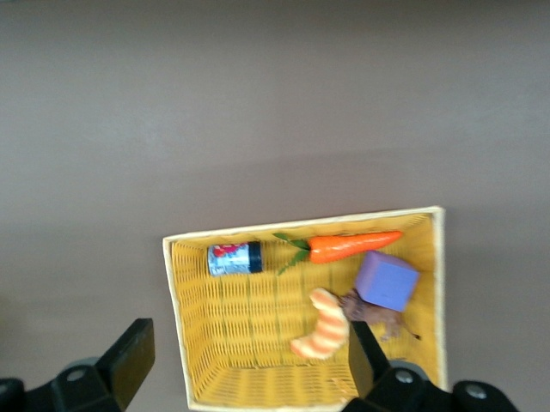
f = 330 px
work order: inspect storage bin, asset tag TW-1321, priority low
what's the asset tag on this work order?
TW-1321

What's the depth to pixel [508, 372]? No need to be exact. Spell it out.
Fifty-three centimetres.

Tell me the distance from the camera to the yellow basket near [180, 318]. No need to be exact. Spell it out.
Forty-nine centimetres.

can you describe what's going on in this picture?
a yellow woven basket with a pale rim sits on a plain grey surface, holding a carrot, a small can-like cylinder, a purple block, a curved orange-and-white striped item and a small brownish animal figure. two dark gripper fingers reach in from the bottom edge of the view.

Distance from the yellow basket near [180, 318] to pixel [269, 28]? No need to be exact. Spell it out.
Forty-five centimetres.

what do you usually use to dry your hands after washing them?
a towel

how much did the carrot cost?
can't tell from the photo

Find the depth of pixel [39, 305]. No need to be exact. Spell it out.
Fifty-seven centimetres.

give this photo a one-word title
assortment

